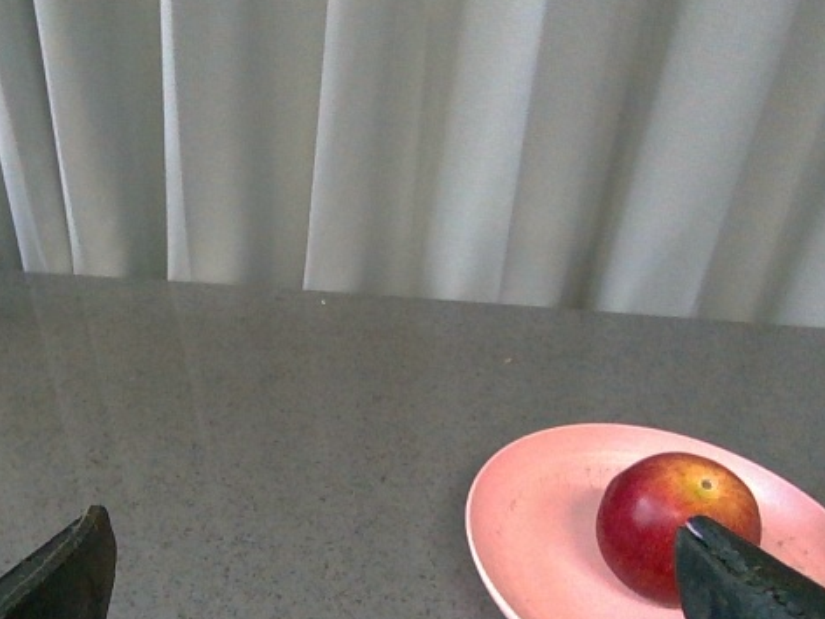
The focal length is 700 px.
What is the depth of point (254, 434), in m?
0.529
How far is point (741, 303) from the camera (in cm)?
70.8
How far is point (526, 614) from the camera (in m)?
0.371
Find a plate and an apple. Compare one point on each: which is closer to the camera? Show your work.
Plate: at (537, 492), depth ~ 46.0 cm
Apple: at (665, 488), depth ~ 35.9 cm
Comparison: 35.9 < 46.0
Answer: apple
